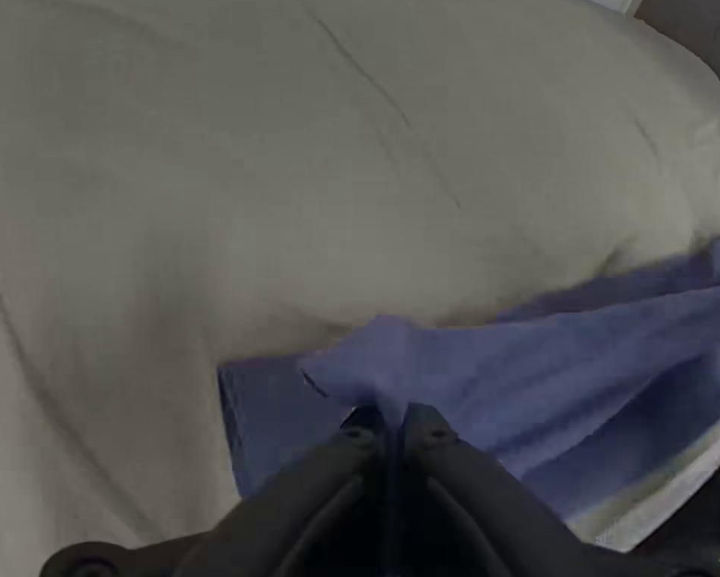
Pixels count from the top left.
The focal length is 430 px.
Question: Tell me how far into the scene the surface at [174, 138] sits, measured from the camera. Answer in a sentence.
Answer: Seen from the camera, the surface at [174, 138] lies at a depth of 30.1 centimeters.

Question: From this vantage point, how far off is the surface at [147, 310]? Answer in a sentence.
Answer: Looking through the camera, the surface at [147, 310] is about 23.4 centimeters away.

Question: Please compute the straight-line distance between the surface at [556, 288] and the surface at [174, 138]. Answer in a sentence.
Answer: The straight-line distance between the surface at [556, 288] and the surface at [174, 138] is 32.2 centimeters.

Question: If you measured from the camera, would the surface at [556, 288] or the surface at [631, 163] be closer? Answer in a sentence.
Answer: Between the surface at [556, 288] and the surface at [631, 163], the one closer to the camera is the surface at [556, 288].

